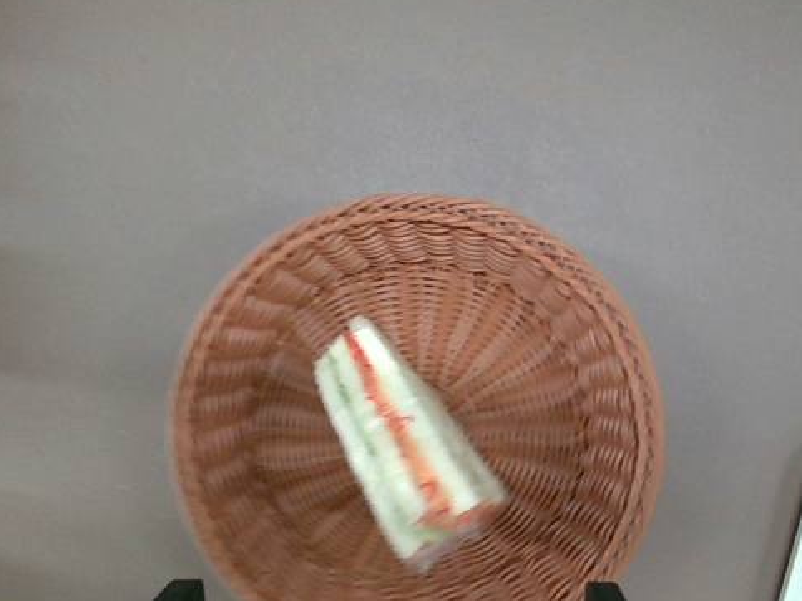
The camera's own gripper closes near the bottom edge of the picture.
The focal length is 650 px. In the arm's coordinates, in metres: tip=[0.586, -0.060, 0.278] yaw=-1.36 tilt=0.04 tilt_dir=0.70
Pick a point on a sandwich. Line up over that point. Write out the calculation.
Sandwich: at (402, 442)
Where the gripper would land: (429, 447)
Error right in the image: about -0.014 m
Error up in the image: about 0.001 m
Image right, in the arm's axes = (cos(yaw), sin(yaw)) = (cos(-1.36), sin(-1.36)) = (0.209, -0.978)
Image up, in the arm's axes = (-sin(yaw), cos(yaw)) = (0.978, 0.209)
Move = error right * image right + error up * image up = -0.014 * (0.209, -0.978) + 0.001 * (0.978, 0.209) = (-0.002, 0.014) m
New position = tip + move = (0.586, -0.060) + (-0.002, 0.014) = (0.584, -0.046) m
Length of the move = sqrt((-0.002)^2 + 0.014^2) = 0.014 m
Lined up before the move (within 0.02 m)? 0.014 < 0.02, so yes
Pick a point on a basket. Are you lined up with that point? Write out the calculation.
Basket: at (568, 334)
Where the gripper would land: (429, 447)
Error right in the image: about 0.084 m
Error up in the image: about 0.053 m
Image right, in the arm's axes = (cos(yaw), sin(yaw)) = (cos(-1.36), sin(-1.36)) = (0.209, -0.978)
Image up, in the arm's axes = (-sin(yaw), cos(yaw)) = (0.978, 0.209)
Move = error right * image right + error up * image up = 0.084 * (0.209, -0.978) + 0.053 * (0.978, 0.209) = (0.069, -0.071) m
New position = tip + move = (0.586, -0.060) + (0.069, -0.071) = (0.655, -0.131) m
Length of the move = sqrt(0.069^2 + (-0.071)^2) = 0.099 m
Lined up (within 0.02 m)? 0.099 >= 0.02, so no
